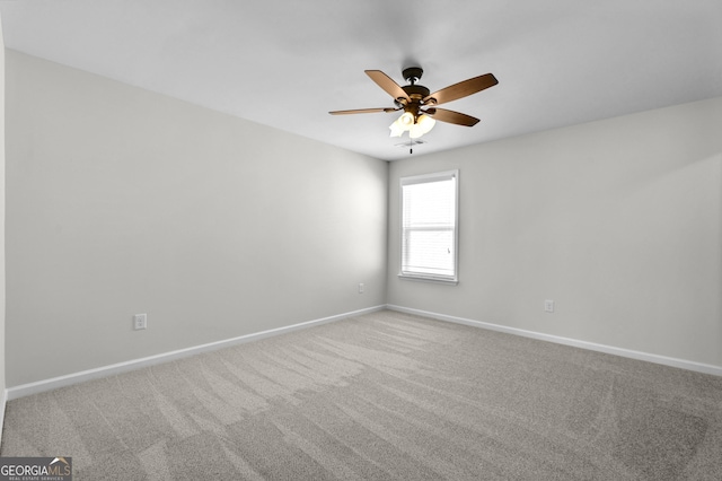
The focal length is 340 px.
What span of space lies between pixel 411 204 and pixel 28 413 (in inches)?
171

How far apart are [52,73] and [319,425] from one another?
3021 mm

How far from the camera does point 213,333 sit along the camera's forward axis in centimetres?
330

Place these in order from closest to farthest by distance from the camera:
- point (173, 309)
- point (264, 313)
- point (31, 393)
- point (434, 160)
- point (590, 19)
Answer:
point (590, 19) < point (31, 393) < point (173, 309) < point (264, 313) < point (434, 160)

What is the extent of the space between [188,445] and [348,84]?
260 cm

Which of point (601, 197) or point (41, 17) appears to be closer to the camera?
point (41, 17)

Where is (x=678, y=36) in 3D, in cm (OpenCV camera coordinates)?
(188, -121, 201)

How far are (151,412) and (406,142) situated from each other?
3590 mm

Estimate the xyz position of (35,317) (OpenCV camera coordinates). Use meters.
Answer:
(-2.25, 0.54, 2.35)

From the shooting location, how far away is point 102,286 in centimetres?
262

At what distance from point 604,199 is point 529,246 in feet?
2.80

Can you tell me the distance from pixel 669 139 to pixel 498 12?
7.94 ft

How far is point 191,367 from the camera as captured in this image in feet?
9.39

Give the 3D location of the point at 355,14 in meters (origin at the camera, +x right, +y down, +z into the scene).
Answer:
(-0.03, -1.23, 1.85)

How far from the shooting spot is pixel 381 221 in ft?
16.9

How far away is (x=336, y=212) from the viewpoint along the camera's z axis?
4480 millimetres

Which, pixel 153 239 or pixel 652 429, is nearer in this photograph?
pixel 652 429

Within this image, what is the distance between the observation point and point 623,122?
3289mm

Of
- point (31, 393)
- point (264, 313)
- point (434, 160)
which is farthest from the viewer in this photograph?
point (434, 160)

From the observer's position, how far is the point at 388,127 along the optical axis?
3.63 meters

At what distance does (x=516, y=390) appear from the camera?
8.25 ft

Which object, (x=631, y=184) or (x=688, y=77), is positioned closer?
(x=688, y=77)

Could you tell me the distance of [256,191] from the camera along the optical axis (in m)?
3.62
